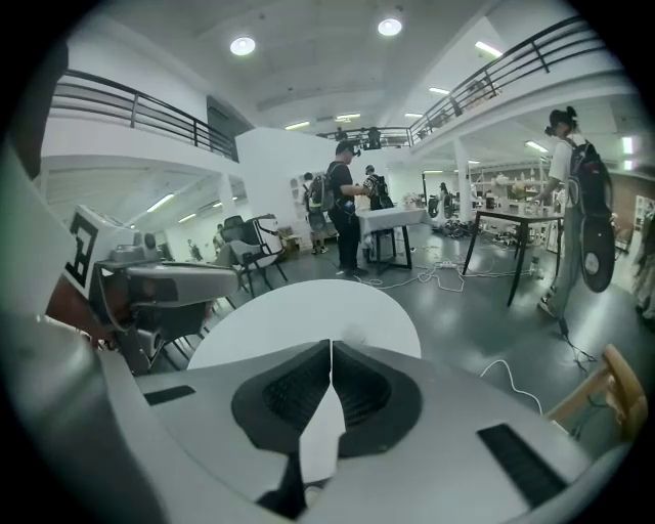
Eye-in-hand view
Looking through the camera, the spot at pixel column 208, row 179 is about 3.6m away.
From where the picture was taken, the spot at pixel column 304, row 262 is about 3.3m away.
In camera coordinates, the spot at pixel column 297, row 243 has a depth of 4.9m.
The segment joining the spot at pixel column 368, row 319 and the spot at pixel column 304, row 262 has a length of 3.0m.
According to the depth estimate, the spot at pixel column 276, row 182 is 4.1m from the camera.
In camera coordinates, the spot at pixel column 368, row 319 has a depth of 0.3m.
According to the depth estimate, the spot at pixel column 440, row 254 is 2.3m from the camera.
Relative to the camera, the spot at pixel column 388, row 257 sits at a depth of 2.6m.
